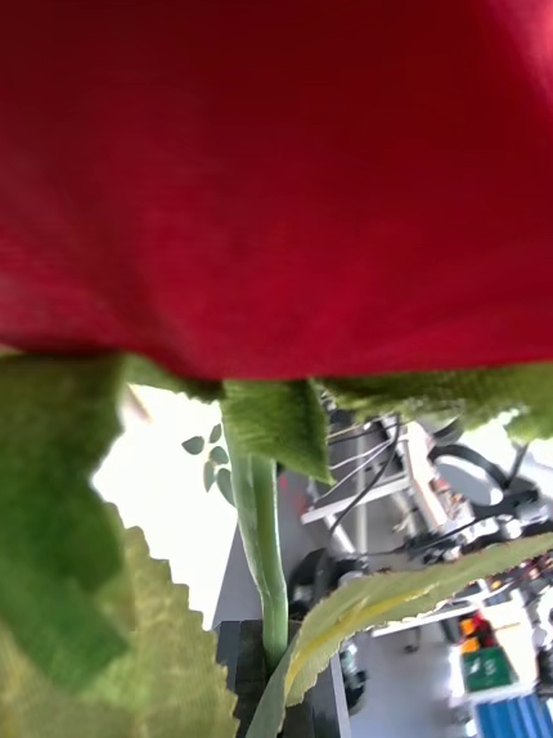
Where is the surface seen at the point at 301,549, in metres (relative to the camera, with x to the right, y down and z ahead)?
(0.138, 1.001, 2.754)

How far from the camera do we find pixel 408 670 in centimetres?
352.9

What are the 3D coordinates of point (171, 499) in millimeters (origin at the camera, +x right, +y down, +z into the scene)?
(-134, 168, 640)

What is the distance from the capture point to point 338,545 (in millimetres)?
3036

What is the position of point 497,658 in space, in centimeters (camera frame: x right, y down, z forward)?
(185.5, 244.5, 412.8)

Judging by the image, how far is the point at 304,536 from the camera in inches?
112.18

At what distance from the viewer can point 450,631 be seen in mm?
3722

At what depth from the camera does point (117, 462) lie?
578 millimetres

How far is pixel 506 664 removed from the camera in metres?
4.084

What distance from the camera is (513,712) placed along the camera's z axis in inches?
153.51

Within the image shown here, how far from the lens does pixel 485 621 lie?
4.211 metres

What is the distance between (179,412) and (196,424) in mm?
39

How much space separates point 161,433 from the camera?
684mm
